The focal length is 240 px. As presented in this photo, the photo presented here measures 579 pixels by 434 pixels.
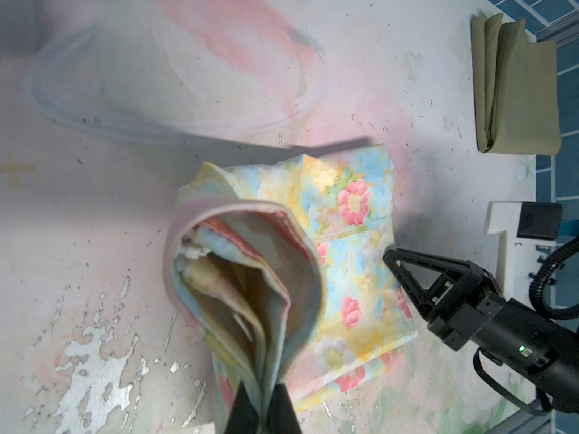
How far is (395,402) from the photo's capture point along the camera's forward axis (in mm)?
346

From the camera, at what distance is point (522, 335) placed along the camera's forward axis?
0.243 meters

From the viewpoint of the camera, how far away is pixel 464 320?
0.252 metres

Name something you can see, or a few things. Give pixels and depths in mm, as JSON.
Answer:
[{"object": "corrugated black conduit", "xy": [542, 281], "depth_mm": 246}]

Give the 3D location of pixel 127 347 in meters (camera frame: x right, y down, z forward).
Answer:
(-0.132, 0.099, 0.177)

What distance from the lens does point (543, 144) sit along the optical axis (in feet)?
1.693

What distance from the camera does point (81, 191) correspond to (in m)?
0.166

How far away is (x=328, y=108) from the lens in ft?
0.976

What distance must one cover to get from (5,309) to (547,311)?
1.444ft

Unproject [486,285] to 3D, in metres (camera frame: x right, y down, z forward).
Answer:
(0.190, 0.064, 0.258)

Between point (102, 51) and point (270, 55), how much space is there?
14.9 cm

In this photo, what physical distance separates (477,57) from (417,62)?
14.9 cm

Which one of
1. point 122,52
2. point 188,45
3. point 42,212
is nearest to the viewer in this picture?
point 42,212

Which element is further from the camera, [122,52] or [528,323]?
[528,323]

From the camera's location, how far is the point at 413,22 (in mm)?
386

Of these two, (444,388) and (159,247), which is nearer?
(159,247)

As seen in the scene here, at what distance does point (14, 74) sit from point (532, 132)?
70.4 centimetres

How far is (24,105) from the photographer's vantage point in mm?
152
